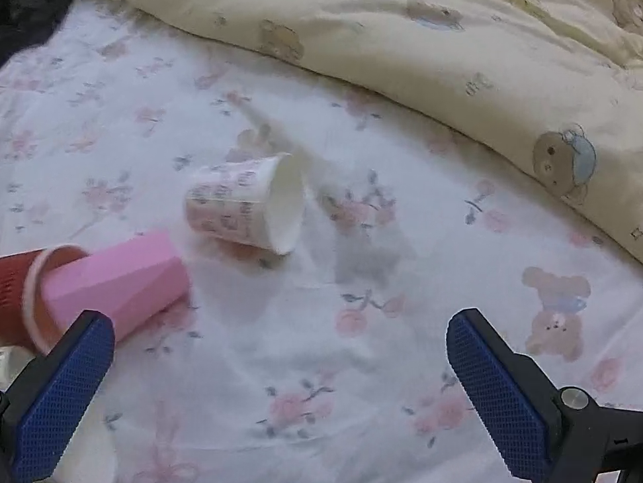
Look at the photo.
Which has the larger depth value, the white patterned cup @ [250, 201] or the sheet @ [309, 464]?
Farther: the white patterned cup
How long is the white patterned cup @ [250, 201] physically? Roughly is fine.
That's around 9 cm.
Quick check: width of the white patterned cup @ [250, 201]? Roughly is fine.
Approximately 6 cm.
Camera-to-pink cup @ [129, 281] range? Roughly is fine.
I'd say 25 cm.
